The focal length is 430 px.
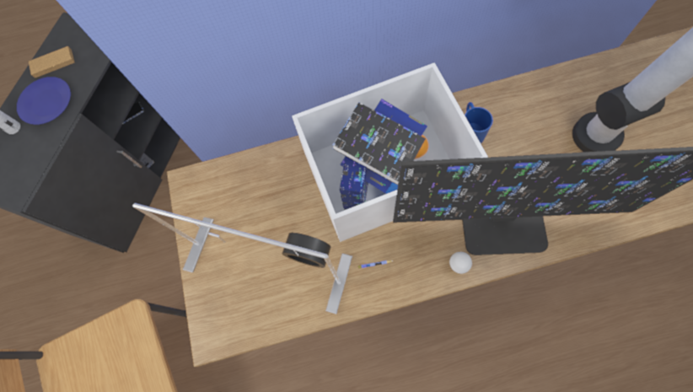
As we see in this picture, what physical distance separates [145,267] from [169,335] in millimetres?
355

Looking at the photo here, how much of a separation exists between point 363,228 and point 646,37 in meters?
2.17

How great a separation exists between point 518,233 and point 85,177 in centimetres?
161.3

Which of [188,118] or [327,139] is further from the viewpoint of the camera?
[188,118]

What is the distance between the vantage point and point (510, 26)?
59.84 inches

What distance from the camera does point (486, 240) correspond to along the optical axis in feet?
3.89

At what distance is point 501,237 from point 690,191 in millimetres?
546

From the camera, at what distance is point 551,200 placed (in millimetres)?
1008

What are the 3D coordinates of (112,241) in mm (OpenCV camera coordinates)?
(-1080, 210, 1989)

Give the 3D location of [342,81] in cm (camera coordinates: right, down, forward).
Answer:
(-1.3, -41.1, 154.8)

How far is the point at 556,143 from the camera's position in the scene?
1.28 metres

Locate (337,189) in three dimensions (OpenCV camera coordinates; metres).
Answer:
(-0.026, -0.020, 1.270)

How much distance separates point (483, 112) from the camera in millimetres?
1245

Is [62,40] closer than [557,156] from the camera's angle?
No

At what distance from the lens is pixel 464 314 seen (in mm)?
1927

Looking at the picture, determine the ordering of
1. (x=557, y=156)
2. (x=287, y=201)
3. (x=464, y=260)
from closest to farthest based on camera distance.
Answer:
(x=557, y=156) < (x=464, y=260) < (x=287, y=201)

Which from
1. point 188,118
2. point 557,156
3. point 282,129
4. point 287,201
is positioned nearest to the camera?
point 557,156

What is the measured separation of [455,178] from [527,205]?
285 millimetres

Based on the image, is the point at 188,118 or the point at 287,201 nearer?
the point at 287,201

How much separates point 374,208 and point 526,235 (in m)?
0.45

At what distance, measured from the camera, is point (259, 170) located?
1.31 meters

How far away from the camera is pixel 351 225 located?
1.11 metres

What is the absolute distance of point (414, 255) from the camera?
3.918ft
